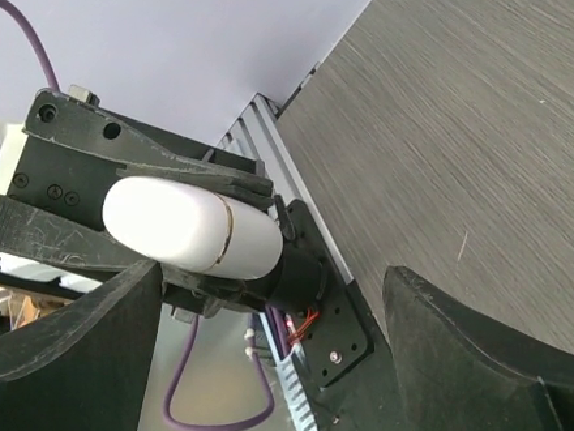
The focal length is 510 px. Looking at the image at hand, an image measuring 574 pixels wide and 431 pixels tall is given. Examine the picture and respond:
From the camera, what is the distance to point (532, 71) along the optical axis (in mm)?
399

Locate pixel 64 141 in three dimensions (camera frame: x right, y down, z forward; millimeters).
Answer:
(-91, -30, 206)

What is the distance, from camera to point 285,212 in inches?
21.58

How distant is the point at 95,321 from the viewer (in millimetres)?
97

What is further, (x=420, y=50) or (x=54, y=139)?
(x=420, y=50)

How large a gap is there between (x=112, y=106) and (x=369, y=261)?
0.414m

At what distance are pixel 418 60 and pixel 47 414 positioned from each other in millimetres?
486

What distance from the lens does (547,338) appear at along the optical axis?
33.4 centimetres

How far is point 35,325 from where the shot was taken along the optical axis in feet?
0.311

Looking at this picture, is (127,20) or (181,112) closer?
(127,20)

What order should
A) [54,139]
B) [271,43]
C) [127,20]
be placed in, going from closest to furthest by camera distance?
[54,139]
[127,20]
[271,43]

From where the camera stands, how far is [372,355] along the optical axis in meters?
0.433

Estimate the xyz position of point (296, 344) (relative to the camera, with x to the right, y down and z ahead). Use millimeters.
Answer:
(10, 127, 504)

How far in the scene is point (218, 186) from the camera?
0.161 metres

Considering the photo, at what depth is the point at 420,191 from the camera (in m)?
0.448

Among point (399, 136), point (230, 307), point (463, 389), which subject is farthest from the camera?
point (399, 136)

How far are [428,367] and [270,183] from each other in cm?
7.8

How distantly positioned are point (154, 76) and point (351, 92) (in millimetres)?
267

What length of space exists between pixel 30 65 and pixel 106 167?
46.9 centimetres

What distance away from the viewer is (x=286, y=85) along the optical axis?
2.381ft

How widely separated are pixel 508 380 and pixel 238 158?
0.183 m

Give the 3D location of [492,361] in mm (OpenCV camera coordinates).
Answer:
(31, 22, 77)

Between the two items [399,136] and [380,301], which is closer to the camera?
[380,301]
